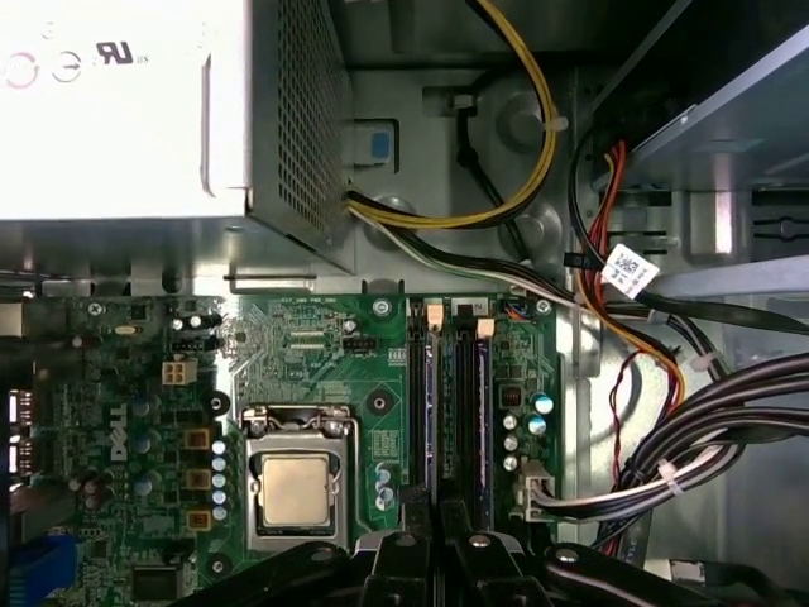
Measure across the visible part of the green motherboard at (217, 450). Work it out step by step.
Physical size ≈ 24.1 cm
Opposite edges: (26, 452), (560, 447)
Apparent size = sqrt((560 - 26)^2 + (452 - 447)^2) = 534 px
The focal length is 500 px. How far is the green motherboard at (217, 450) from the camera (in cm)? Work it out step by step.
Depth = focal length * physical size / apparent size = 500 * 24.1 / 534 = 22.6 cm
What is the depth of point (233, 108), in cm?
8.7
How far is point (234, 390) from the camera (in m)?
0.229
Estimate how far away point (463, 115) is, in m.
0.236
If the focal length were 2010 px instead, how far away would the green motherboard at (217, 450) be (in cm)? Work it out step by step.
Depth = focal length * physical size / apparent size = 2010 * 24.1 / 534 = 90.7 cm
